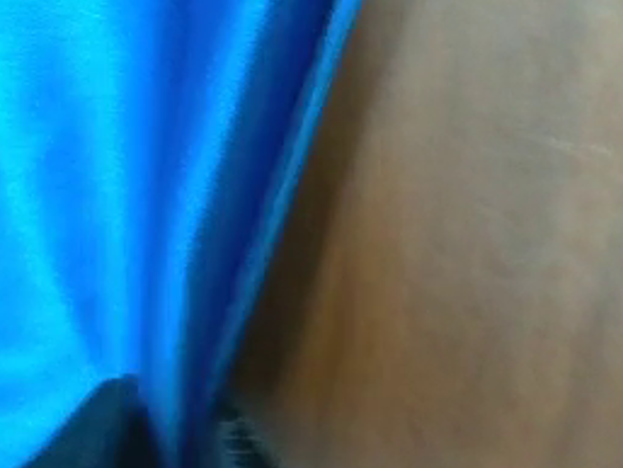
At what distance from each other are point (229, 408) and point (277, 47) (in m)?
0.051

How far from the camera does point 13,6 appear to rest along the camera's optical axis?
141 mm

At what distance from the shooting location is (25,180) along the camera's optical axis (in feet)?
0.482

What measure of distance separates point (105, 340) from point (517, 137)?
0.235ft

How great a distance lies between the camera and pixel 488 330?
5.94 inches

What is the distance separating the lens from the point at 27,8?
0.141 metres

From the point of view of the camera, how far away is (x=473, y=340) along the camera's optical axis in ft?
0.497

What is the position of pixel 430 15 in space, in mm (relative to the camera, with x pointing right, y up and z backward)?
(17, 32, -140)

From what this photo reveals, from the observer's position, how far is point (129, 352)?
0.495ft

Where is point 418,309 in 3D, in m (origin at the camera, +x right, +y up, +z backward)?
(0.016, -0.012, -0.151)

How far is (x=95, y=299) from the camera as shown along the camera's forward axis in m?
0.150

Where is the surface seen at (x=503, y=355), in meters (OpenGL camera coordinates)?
(0.030, -0.019, -0.152)

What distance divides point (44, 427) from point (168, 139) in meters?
0.055

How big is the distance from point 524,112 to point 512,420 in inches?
1.93

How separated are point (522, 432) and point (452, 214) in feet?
0.123

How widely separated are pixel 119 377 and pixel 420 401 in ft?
0.159

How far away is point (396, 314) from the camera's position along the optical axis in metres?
0.152

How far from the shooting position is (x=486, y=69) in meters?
0.142
